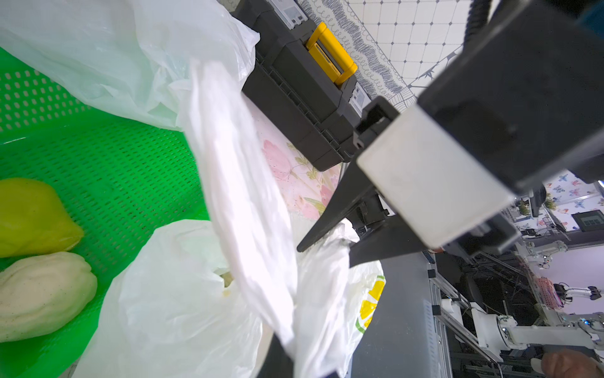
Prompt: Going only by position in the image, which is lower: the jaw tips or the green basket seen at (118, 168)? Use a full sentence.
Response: The jaw tips are lower in the image.

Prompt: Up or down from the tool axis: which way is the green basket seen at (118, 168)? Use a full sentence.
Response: For pointing at the green basket seen at (118, 168), the required vertical shift in the gripper's frame is down.

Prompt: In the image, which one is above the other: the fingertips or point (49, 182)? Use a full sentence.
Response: In the image, point (49, 182) is above the fingertips.

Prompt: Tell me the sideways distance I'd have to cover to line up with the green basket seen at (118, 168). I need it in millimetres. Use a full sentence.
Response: The arm's lateral step to align the jaws with the green basket seen at (118, 168) is 265 millimetres left.

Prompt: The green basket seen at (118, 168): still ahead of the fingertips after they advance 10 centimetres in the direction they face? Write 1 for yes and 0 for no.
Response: 1

